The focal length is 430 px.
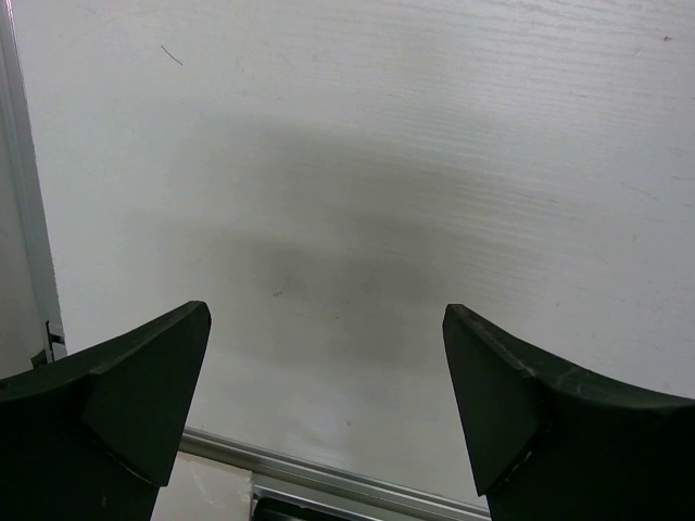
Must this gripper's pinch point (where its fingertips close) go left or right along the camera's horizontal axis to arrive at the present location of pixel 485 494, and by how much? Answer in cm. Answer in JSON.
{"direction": "right", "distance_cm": 4.2}

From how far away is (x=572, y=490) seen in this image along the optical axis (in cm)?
6.8

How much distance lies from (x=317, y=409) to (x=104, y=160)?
203 millimetres

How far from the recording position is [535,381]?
3.15 inches

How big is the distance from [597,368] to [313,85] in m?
0.215

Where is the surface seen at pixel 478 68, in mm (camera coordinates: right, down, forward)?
(61, -86, 186)

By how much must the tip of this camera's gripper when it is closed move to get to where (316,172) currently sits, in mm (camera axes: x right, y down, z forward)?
(-6, -64, 70)

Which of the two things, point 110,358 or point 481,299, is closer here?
point 110,358

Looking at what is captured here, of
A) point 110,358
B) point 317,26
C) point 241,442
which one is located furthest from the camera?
point 241,442

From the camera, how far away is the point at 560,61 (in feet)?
0.588

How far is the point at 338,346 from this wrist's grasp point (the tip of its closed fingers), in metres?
0.118

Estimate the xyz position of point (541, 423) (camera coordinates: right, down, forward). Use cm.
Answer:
(3.7, 2.9, 7.7)

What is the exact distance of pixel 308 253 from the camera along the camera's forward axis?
240 millimetres

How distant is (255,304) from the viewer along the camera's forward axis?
10.28 inches

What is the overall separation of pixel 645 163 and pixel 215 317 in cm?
24.5

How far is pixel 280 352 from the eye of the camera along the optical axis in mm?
273

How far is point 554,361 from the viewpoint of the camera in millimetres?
92

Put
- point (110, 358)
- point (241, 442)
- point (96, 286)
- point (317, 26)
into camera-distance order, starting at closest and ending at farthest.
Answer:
point (110, 358) < point (317, 26) < point (96, 286) < point (241, 442)

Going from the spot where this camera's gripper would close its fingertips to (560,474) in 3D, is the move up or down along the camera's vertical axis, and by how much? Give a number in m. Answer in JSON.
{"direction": "down", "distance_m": 0.018}

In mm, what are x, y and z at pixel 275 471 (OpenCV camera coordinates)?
(-49, 157, 322)

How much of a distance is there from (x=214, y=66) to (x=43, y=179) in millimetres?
133

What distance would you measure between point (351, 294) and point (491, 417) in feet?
0.485

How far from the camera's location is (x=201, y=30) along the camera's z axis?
0.661ft

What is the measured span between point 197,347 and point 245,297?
122mm

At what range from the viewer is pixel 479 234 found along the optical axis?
21.7 cm

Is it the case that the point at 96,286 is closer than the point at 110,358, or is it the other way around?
the point at 110,358

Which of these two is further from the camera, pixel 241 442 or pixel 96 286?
pixel 241 442
